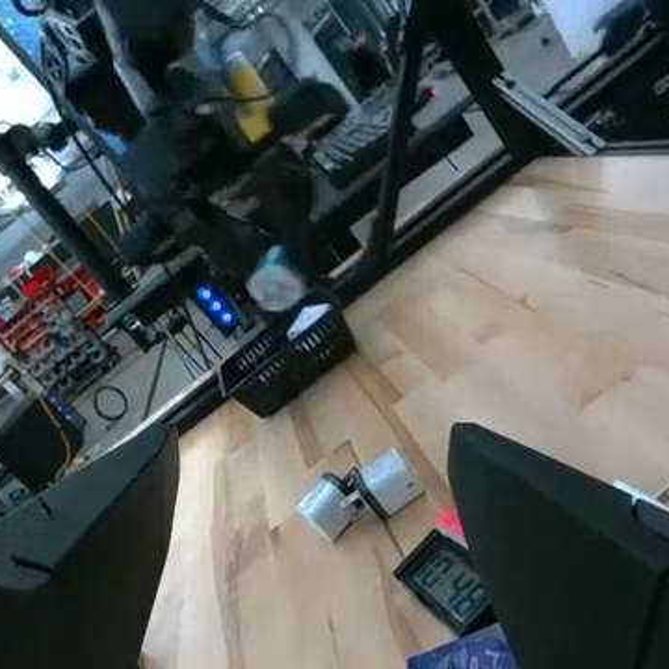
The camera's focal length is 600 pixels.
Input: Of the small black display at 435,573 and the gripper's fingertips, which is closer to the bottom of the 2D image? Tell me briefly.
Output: The small black display at 435,573 is nearer the bottom of the 2D image than the gripper's fingertips.
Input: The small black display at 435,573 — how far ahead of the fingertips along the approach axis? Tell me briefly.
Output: Looks like 148 mm.
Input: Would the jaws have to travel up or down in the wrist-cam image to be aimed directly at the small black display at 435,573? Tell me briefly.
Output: In the picture, down.
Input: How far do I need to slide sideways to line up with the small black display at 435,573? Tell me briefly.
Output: 77 mm right or so.
